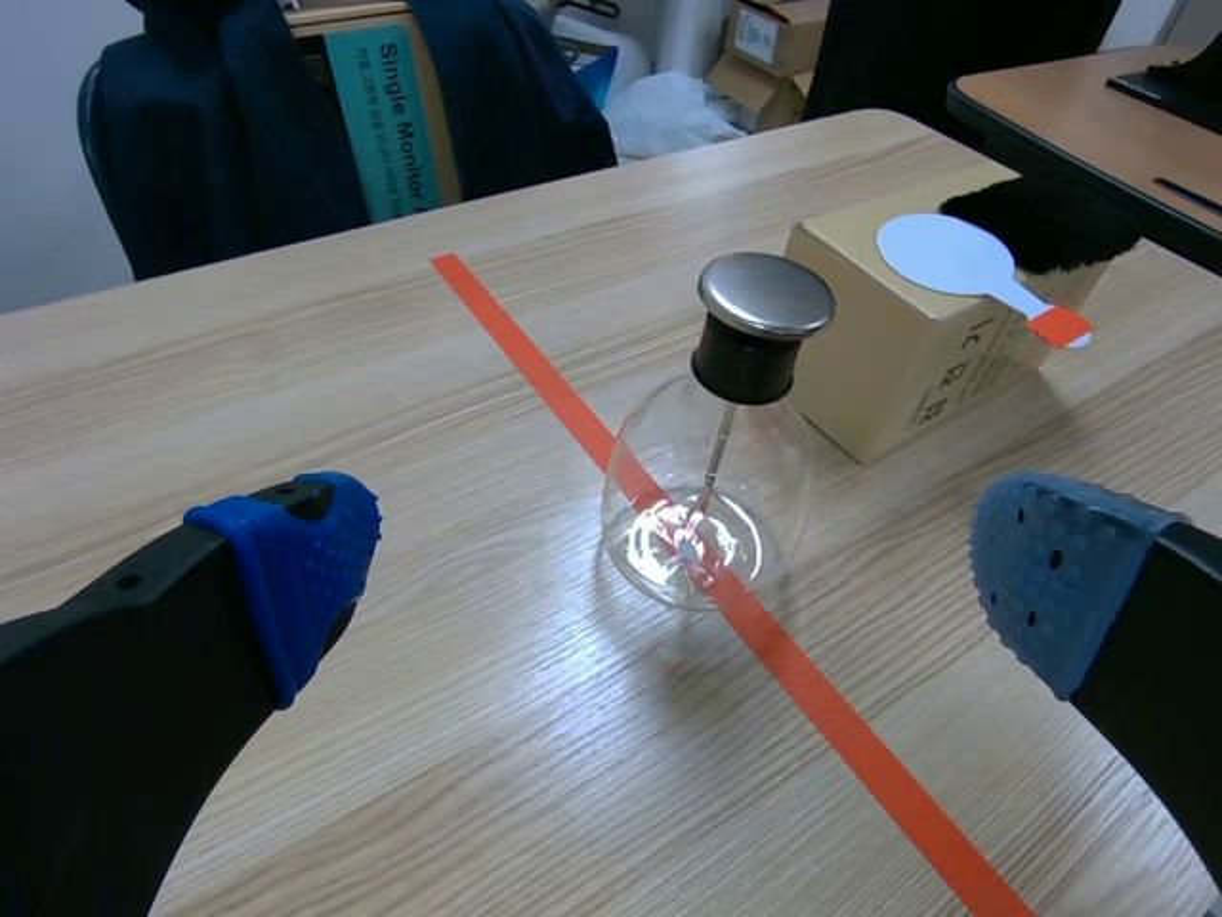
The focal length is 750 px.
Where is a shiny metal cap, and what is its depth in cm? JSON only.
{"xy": [760, 295], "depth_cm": 26.2}
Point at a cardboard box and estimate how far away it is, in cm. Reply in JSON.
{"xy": [905, 354], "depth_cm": 37.0}
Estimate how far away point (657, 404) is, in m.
0.32
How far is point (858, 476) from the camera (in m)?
0.42
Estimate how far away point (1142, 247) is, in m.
0.61
